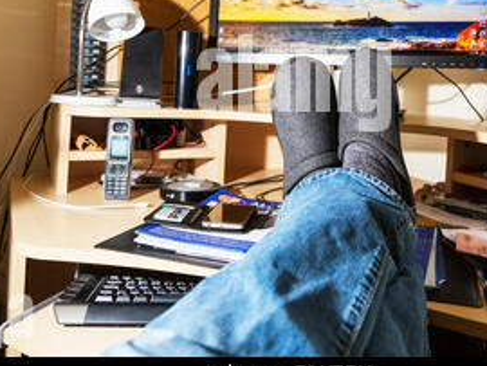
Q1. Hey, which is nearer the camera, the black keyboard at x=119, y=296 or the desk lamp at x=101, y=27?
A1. black keyboard

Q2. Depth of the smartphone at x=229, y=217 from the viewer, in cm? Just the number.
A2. 96.1

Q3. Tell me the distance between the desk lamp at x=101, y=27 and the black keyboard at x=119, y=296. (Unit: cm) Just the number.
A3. 55.6

